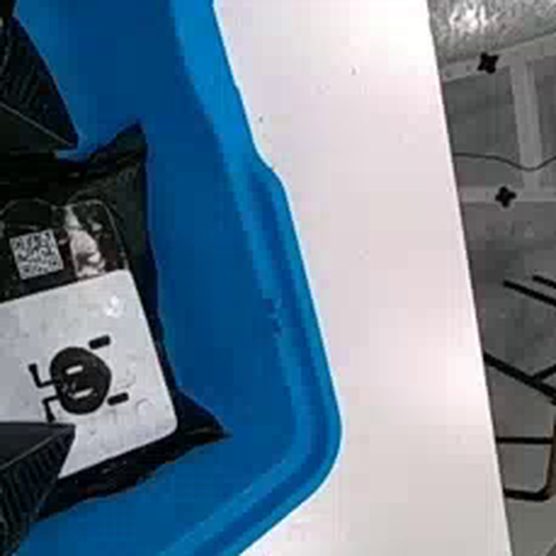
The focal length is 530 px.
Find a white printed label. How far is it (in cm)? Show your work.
Pixel: (64, 343)
Endpoints: (47, 292), (103, 461)
Span in the image = √((103 - 47)² + (461 - 292)²) = 178 px
Real span ≈ 6.3 cm
Depth = focal length · real span / span in the image = 530 · 6.3 / 178 = 18.8 cm
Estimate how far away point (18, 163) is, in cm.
17.8
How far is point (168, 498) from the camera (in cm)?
19.7
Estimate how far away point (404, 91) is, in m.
0.307
